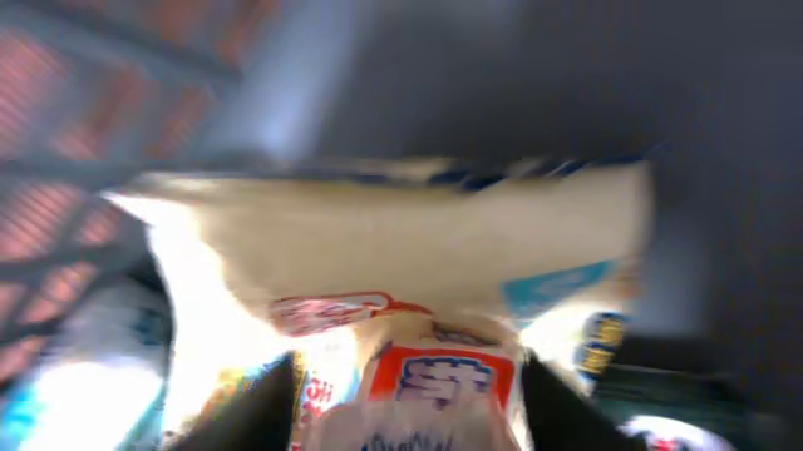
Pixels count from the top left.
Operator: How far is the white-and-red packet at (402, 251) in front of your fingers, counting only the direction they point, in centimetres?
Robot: Around 2.2 cm to go.
